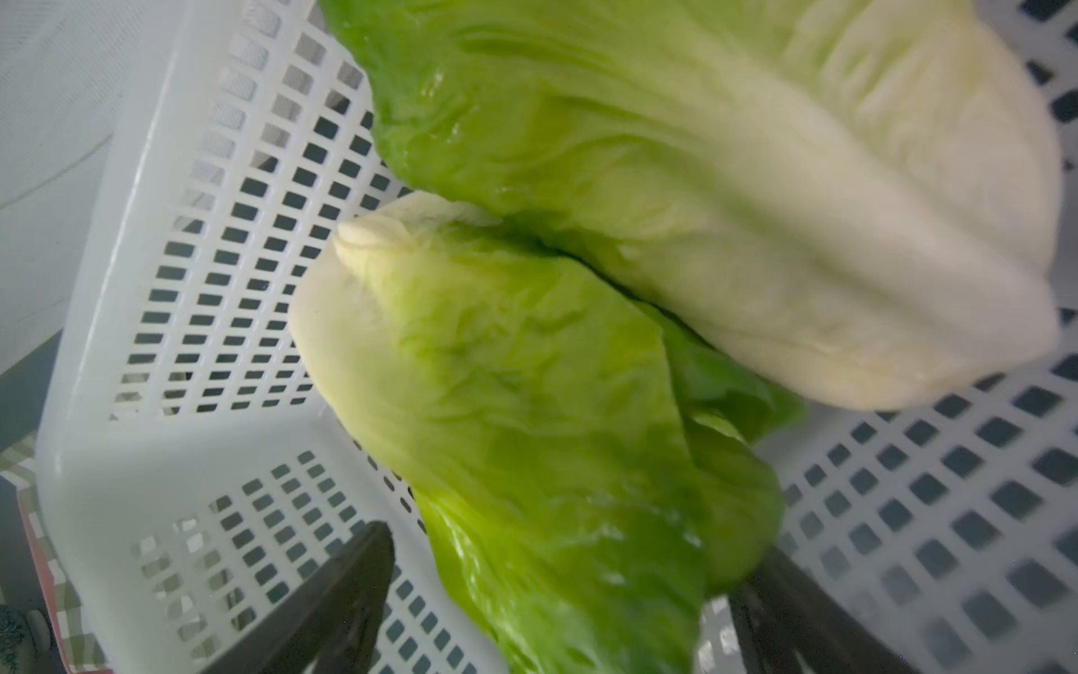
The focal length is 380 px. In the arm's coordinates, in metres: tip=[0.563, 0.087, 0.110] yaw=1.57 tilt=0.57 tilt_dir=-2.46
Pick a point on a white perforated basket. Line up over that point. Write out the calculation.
White perforated basket: pixel (208, 481)
Spot straight below the gripper: (552, 545)
Error right in the image ≈ -0.200 m
Error up in the image ≈ -0.025 m (measured in the arm's xy plane; from this camera angle, the point appears above the landing spot)
Image right, in the arm's axes = (cos(yaw), sin(yaw)) = (cos(1.57), sin(1.57)) = (0.001, 1.000)
Image up, in the arm's axes = (-sin(yaw), cos(yaw)) = (-1.000, 0.001)
Move = error right · image right + error up · image up = -0.200 · (0.001, 1.000) + (-0.025) · (-1.000, 0.001) = (0.025, -0.200) m
Target = tip + move = (0.563, 0.087) + (0.025, -0.200) = (0.588, -0.113) m
Distance to move = √(0.025² + (-0.200)²) = 0.202 m
Lined up before the move (within 0.02 m)? 0.202 ≥ 0.02, so no
